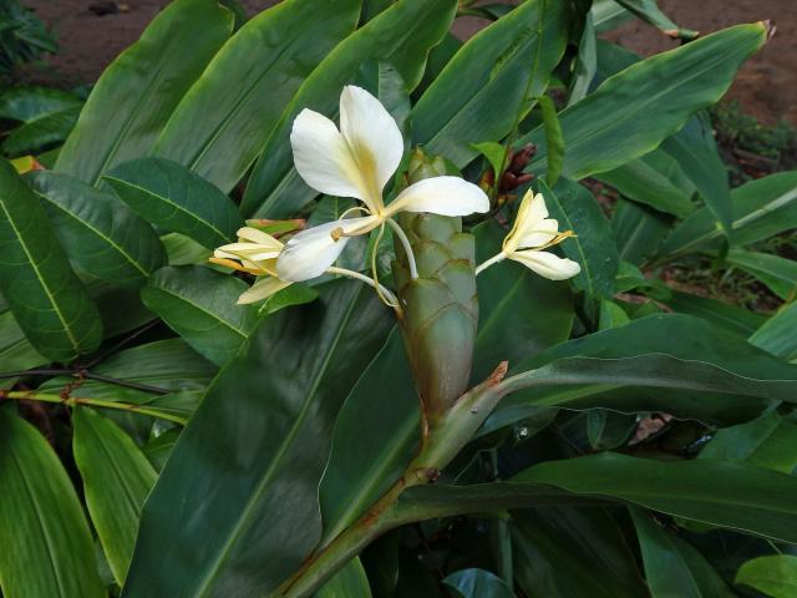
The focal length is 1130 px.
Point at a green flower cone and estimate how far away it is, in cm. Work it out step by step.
Position in the image: (436, 300)
Endpoints: (419, 151), (438, 420)
Span in the image = sqrt((438 - 419)**2 + (420 - 151)**2) = 270 px
Actual span ~ 13.7 cm
Distance from the camera = focal length * actual span / span in the image = 1130 * 13.7 / 270 = 57.3 cm
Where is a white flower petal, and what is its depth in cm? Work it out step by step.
Position in the image: (370, 138)
Endpoints: (353, 85), (380, 206)
Span in the image = sqrt((380 - 353)**2 + (206 - 85)**2) = 124 px
Actual span ~ 5.9 cm
Distance from the camera = focal length * actual span / span in the image = 1130 * 5.9 / 124 = 53.8 cm
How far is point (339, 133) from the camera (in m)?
0.550
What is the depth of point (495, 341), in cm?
74.3
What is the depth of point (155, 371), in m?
0.814
